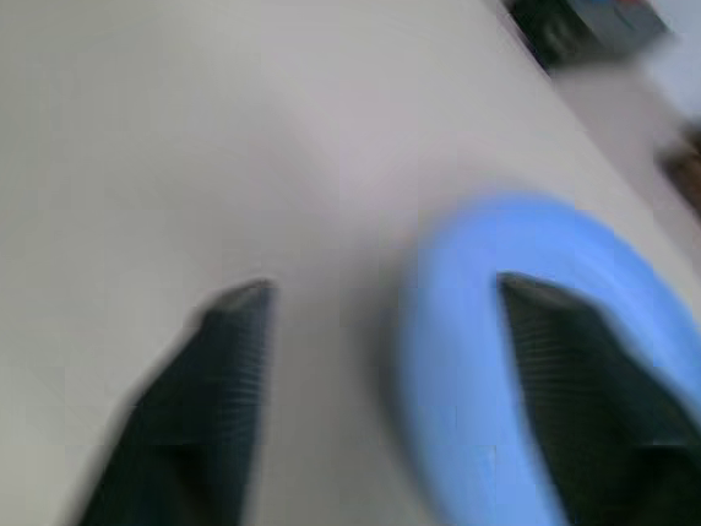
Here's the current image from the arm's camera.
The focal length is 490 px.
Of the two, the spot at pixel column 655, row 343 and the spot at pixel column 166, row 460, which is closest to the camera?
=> It looks like the spot at pixel column 166, row 460 is nearer.
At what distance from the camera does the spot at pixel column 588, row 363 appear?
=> The depth is 6.9 centimetres.
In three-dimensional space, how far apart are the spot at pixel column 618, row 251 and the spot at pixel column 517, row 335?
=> roughly 22.6 centimetres
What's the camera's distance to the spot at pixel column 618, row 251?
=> Maybe 28.3 centimetres.
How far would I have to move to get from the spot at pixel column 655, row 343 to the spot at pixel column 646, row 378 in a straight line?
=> Around 24.6 centimetres, point to point.
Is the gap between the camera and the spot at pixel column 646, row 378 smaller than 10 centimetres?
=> yep
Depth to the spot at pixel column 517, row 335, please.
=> It's 9.5 centimetres away.
